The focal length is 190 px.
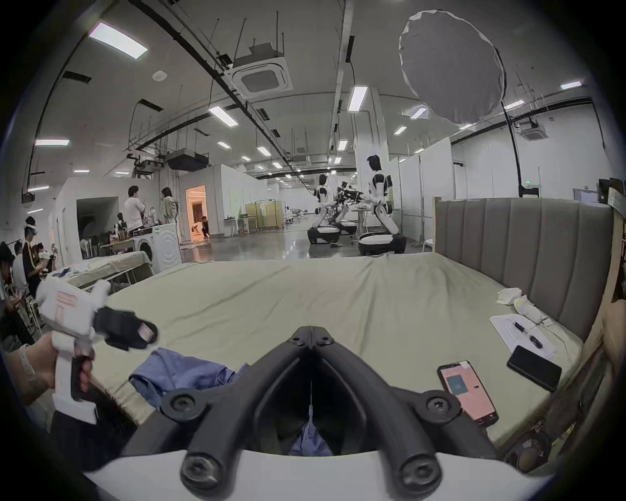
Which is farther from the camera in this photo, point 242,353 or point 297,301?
point 297,301

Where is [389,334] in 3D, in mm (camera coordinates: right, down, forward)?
(191, 209, 411)

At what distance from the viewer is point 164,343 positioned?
36.9 centimetres

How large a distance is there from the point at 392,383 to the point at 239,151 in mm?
9624

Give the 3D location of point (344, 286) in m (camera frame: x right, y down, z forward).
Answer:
(0.125, 0.145, 0.732)

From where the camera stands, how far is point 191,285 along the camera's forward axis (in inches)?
32.55

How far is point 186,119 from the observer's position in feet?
13.862

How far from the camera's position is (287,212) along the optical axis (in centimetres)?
800.2

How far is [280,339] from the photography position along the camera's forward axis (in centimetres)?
42.8

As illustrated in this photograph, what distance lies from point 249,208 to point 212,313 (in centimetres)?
805.0

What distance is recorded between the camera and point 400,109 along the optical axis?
5.648 metres

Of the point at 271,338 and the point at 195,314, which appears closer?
the point at 271,338

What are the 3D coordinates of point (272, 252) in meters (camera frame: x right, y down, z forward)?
(-0.861, 0.043, 3.857)

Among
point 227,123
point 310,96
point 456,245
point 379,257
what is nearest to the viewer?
point 456,245

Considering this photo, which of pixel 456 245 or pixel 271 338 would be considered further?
pixel 456 245

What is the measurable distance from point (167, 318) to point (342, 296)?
0.646 metres

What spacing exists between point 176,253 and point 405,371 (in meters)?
3.431

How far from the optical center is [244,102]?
365.6 cm

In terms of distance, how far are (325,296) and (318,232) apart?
3384 millimetres

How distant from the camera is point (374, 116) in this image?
16.715 ft

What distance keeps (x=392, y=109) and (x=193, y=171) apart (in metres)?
8.879

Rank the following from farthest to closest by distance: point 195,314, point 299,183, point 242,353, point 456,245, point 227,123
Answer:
1. point 299,183
2. point 227,123
3. point 456,245
4. point 195,314
5. point 242,353

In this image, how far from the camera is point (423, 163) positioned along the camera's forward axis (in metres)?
2.737
